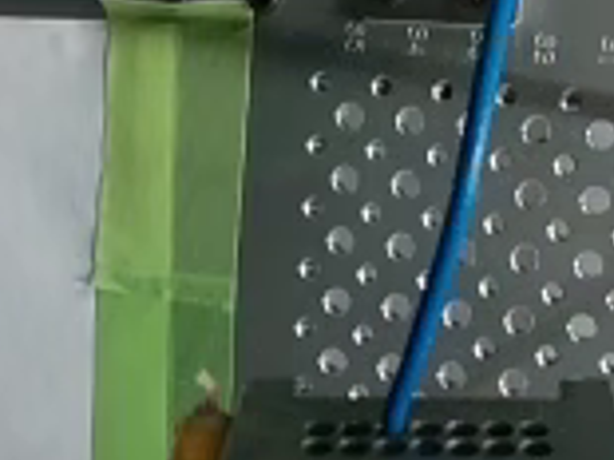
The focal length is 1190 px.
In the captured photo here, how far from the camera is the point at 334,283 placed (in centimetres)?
38.7

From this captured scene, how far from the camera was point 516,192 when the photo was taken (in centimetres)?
36.7

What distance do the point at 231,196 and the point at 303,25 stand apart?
0.060m

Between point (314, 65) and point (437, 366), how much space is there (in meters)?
0.104

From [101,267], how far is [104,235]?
0.036ft

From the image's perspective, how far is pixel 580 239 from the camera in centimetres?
36.2

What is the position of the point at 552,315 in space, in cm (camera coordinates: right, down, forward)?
(7.7, 2.6, 36.6)

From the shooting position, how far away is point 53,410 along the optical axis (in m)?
0.422

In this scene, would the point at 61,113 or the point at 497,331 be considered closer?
the point at 497,331

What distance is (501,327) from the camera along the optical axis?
0.372 metres

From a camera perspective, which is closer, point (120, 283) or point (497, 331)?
point (497, 331)

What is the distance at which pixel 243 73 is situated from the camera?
39.2cm

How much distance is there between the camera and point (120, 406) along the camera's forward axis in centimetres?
41.4

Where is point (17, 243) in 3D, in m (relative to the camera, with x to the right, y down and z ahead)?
(-0.099, 0.005, 0.422)

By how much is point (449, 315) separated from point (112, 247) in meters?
0.117

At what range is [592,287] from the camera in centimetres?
36.2

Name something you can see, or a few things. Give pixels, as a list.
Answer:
- blue cable [465,216]
